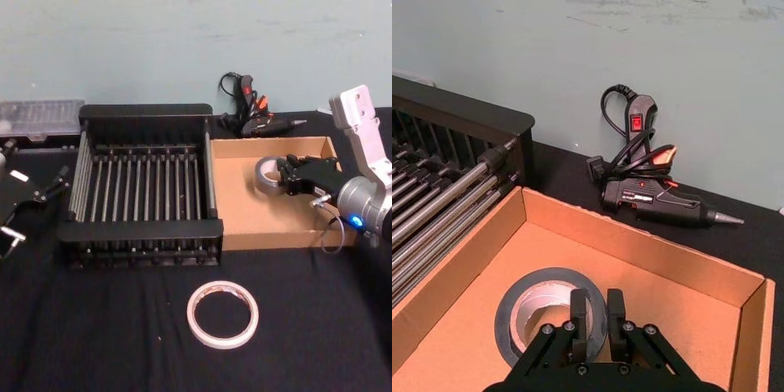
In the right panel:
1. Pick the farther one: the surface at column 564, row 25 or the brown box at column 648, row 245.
The surface at column 564, row 25 is deeper.
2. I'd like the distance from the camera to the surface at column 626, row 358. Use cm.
The surface at column 626, row 358 sits about 15.2 cm away.
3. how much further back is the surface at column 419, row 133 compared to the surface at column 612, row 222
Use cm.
Roughly 7.1 cm.
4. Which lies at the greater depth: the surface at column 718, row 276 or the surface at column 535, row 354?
That's the surface at column 718, row 276.
